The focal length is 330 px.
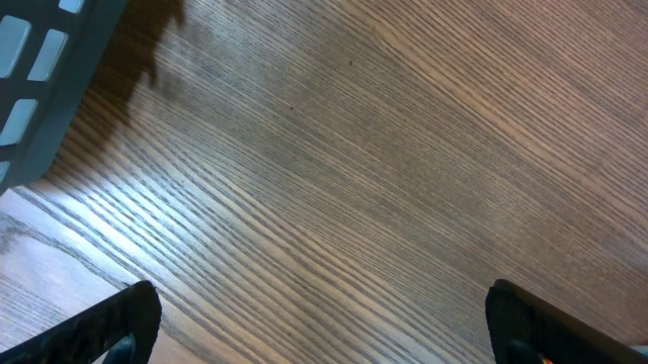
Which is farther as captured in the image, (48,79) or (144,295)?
(48,79)

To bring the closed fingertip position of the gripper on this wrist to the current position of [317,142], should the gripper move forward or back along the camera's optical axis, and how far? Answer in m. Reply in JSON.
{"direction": "forward", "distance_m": 0.114}

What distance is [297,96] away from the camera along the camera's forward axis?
205 millimetres

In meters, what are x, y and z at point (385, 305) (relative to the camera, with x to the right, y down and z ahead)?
(0.041, 0.085, 0.226)

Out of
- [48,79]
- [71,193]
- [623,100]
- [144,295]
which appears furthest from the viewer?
[71,193]

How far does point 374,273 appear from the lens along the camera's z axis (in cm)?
22.3

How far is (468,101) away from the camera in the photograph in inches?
7.93

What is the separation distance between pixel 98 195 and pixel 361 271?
18.6cm

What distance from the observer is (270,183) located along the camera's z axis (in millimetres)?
215

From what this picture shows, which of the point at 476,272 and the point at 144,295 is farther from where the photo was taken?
the point at 476,272

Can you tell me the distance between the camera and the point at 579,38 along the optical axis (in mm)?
193

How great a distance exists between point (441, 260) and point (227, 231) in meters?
0.145

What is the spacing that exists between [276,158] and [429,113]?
0.328 ft

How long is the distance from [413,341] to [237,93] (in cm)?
20.6

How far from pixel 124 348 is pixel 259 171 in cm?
14.0

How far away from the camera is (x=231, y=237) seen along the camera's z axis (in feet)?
0.729

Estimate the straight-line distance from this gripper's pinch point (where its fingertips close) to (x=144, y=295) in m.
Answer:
0.049

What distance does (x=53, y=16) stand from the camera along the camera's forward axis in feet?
0.515

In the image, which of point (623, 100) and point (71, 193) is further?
point (71, 193)

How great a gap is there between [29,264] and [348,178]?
0.235 metres

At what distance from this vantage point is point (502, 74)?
0.198 metres

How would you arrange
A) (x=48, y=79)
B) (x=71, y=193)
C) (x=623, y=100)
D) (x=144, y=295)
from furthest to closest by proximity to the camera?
(x=71, y=193)
(x=623, y=100)
(x=48, y=79)
(x=144, y=295)

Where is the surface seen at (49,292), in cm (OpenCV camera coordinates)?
(-20.0, 8.0, 23.5)

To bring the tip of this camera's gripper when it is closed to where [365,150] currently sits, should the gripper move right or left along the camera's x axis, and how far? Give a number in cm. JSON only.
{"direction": "right", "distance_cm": 2.6}

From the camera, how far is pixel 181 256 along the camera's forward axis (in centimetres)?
22.6

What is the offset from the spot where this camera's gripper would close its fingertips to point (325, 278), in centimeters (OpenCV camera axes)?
(0.1, 3.2, 12.9)

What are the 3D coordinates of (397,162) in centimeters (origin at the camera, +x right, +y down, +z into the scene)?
(4.5, -1.3, 20.9)
